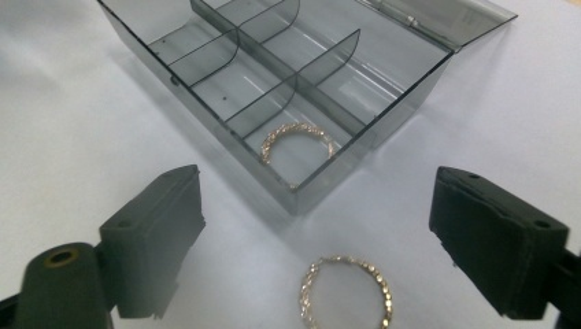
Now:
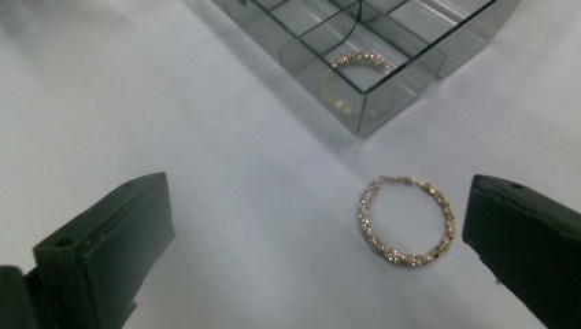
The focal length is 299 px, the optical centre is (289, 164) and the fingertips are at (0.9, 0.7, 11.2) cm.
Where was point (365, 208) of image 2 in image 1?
[306, 293]
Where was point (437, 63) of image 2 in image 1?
[368, 142]
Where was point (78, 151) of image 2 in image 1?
out of view
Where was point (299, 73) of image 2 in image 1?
[234, 149]
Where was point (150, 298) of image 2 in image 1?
out of view
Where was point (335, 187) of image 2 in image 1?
[275, 271]
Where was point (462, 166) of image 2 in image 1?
[398, 239]
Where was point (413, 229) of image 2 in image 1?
[353, 312]
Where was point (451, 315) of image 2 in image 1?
out of view
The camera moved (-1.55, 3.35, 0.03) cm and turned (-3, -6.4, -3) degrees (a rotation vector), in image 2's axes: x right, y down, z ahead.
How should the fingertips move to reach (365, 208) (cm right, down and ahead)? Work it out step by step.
In image 1: (306, 293)
Lens distortion: small
With the camera's turn undone = (306, 293) rotated by (3, 6.4, 3) degrees = (333, 278)
Disparity in y = 278 − 208 = 70 px
Pixels from centre = 278 − 164 = 114 px
Depth = (focal length × move down − pixels from centre × move ahead) ÷ disparity = (299 × 3.35 − 114 × 0.03) ÷ 70 = (1001.65 − 3.42) ÷ 70 = 998.23 ÷ 70 = 14.3 cm
Right of the camera = (x − centre x) × depth ÷ focal length = (365 − 289) × 14.3 ÷ 299 = 3.6 cm
Down from the camera = (y − centre y) × depth ÷ focal length = (208 − 164) × 14.3 ÷ 299 = 2.1 cm
From the fingertips = (right, down, depth) − fingertips = (3.6, 2.1, 14.3) − (0.9, 0.7, 11.2) = (2.7, 1.4, 3.1) cm
Would the fingertips close on that exact spot? no
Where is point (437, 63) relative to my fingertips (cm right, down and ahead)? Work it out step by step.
In image 1: (368, 142)
Lens distortion: small
With the camera's turn undone = (368, 142) rotated by (3, 6.4, 3) degrees = (407, 130)
Disparity in y = 130 − 63 = 67 px
Pixels from centre = 130 − 164 = -34 px
Depth = (focal length × move down − pixels from centre × move ahead) ÷ disparity = (299 × 3.35 − (-34) × 0.03) ÷ 67 = (1001.65 − (-1.02)) ÷ 67 = 1002.67 ÷ 67 = 15.0 cm
Right of the camera = (x − centre x) × depth ÷ focal length = (437 − 289) × 15.0 ÷ 299 = 7.4 cm
Down from the camera = (y − centre y) × depth ÷ focal length = (63 − 164) × 15.0 ÷ 299 = -5.1 cm
From the fingertips = (right, down, depth) − fingertips = (7.4, -5.1, 15.0) − (0.9, 0.7, 11.2) = (6.5, -5.8, 3.8) cm
Would the fingertips close on that exact spot? no
